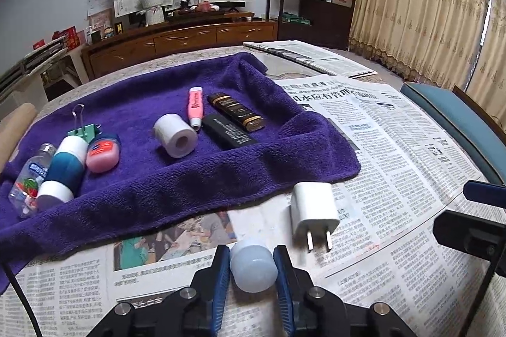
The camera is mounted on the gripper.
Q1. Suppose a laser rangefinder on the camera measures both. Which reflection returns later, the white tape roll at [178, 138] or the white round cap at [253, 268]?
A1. the white tape roll

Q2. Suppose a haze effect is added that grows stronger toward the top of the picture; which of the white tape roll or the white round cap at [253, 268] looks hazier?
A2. the white tape roll

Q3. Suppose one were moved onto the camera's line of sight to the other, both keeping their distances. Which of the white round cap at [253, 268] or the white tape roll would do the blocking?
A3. the white round cap

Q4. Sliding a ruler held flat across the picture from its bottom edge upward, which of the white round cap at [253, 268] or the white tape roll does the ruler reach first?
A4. the white round cap

